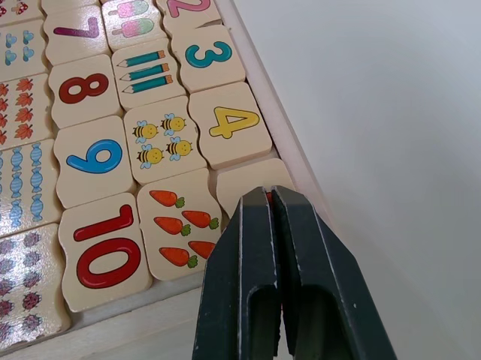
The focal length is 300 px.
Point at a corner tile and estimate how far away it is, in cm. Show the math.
Location: (245, 180)
Edge pixels: (217, 198), (285, 168)
Apparent span = √((285 - 217)² + (198 - 168)²) = 74 px
Actual span ≈ 2.8 cm
Distance = focal length · actual span / apparent span = 300 · 2.8 / 74 = 11.4 cm
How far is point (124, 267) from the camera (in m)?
0.098
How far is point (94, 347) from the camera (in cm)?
9.1
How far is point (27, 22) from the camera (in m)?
0.146
